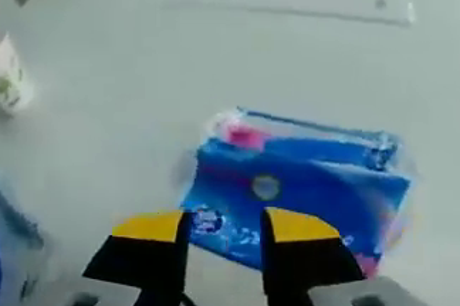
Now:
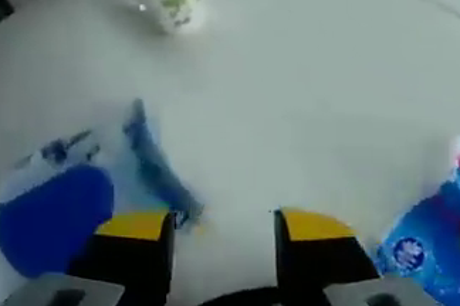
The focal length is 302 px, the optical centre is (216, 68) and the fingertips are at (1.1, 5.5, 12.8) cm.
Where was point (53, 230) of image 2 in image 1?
out of view
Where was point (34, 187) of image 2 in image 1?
out of view
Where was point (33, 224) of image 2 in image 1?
out of view
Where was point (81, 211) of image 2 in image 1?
out of view
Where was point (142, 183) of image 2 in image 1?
[9, 227]
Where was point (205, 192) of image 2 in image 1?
[50, 224]
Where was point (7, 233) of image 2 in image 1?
out of view
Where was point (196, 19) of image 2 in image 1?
[25, 95]
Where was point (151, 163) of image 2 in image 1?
[10, 213]
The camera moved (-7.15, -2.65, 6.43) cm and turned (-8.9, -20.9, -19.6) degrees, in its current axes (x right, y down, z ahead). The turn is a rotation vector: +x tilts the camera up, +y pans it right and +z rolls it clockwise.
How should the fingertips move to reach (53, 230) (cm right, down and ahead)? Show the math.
Match in image 1: out of view, so can't triangulate
Depth by eye ≈ 15.5 cm
Right of the camera ≈ -10.7 cm
Down from the camera ≈ 10.6 cm
From the fingertips = (right, down, depth) - fingertips = (-10.7, 10.6, 15.5) - (1.1, 5.5, 12.8) = (-11.8, 5.1, 2.7) cm
If I closed now, would that point be between the fingertips? no
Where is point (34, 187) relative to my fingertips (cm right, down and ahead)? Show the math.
Match in image 1: out of view, so can't triangulate
Depth by eye ≈ 18.3 cm
Right of the camera ≈ -13.6 cm
Down from the camera ≈ 9.0 cm
From the fingertips = (right, down, depth) - fingertips = (-13.6, 9.0, 18.3) - (1.1, 5.5, 12.8) = (-14.7, 3.5, 5.5) cm
If I closed now, would that point be between the fingertips? no
